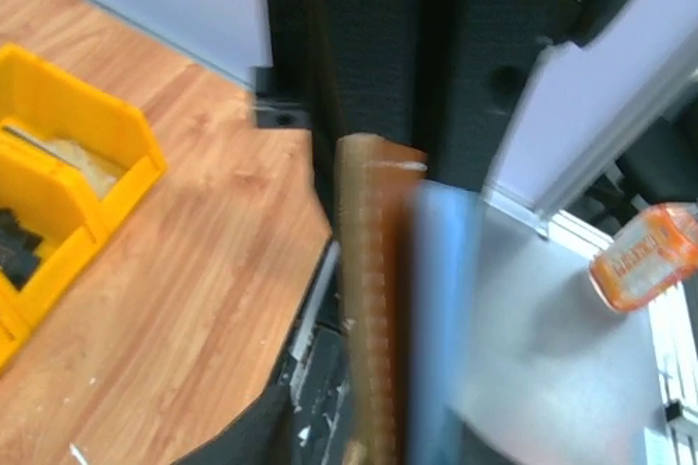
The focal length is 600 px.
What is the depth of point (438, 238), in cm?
8.7
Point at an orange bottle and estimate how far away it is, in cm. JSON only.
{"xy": [656, 254], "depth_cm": 80.7}
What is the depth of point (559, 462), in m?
0.68
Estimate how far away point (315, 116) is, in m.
0.16
